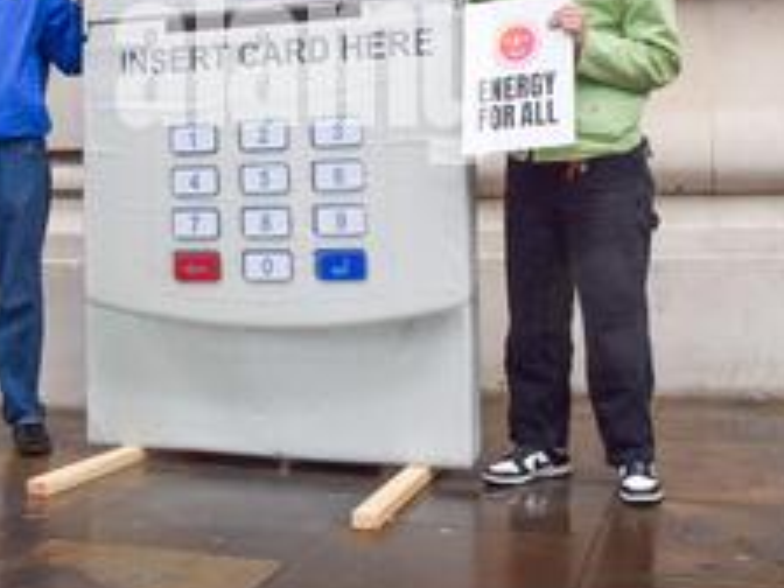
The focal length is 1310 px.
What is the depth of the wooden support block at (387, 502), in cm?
374.0
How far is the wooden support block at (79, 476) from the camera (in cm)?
417.2
